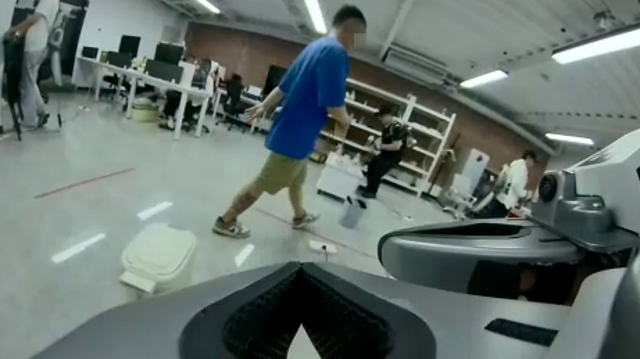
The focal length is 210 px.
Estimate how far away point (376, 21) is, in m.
3.131
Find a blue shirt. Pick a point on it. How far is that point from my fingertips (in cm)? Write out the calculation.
Where the fingertips would meet: pixel (307, 258), depth ≈ 11.0 cm
Blue shirt: pixel (313, 85), depth ≈ 108.5 cm
Forward = object depth - fingertip depth = 108.5 - 11.0 = 97.5 cm
Right of the fingertips ≈ 9.7 cm
Down from the fingertips ≈ -46.6 cm
Straight-line distance = √(forward² + right² + down²) = √(97.5² + 9.7² + (-46.6)²) = 108.5 cm
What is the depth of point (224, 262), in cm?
111.9
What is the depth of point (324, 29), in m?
3.449
